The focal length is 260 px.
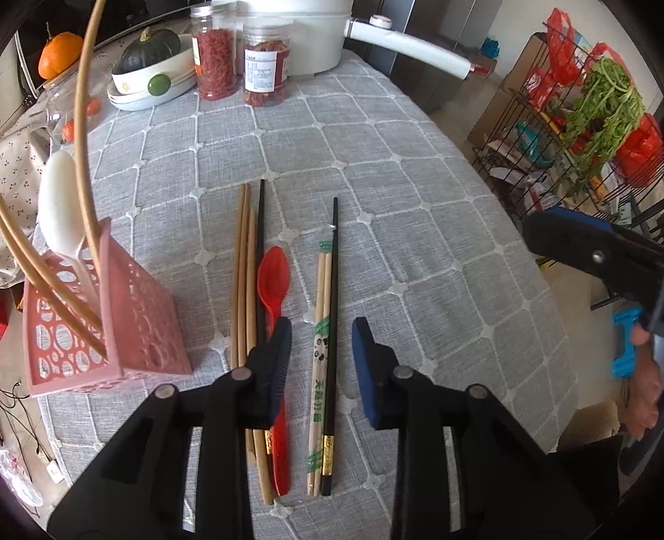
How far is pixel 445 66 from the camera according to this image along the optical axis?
0.27m

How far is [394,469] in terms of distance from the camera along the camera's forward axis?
0.454ft

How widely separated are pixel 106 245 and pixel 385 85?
0.44 metres

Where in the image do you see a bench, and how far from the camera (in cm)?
(415,233), 22.9 cm

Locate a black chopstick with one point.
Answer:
(332, 332)

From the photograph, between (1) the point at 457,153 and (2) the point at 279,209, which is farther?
(1) the point at 457,153

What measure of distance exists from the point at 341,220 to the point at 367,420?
166 millimetres

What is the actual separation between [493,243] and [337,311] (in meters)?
0.20

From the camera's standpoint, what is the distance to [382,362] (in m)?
0.09

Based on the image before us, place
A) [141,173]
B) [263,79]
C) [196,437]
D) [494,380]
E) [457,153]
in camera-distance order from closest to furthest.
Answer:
[196,437], [494,380], [141,173], [263,79], [457,153]

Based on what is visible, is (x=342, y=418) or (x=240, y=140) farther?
(x=240, y=140)

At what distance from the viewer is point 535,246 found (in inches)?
3.12

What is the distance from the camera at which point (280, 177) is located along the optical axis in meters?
0.24

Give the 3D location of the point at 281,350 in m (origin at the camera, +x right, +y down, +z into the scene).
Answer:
(-0.016, 0.035, 0.096)

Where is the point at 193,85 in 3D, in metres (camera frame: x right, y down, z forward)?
(-0.190, -0.262, 0.279)

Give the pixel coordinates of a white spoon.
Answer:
[58,208]

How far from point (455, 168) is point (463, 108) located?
1.17m

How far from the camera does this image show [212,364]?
0.16 m

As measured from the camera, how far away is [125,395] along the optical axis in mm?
135

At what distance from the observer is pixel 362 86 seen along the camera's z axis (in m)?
0.33
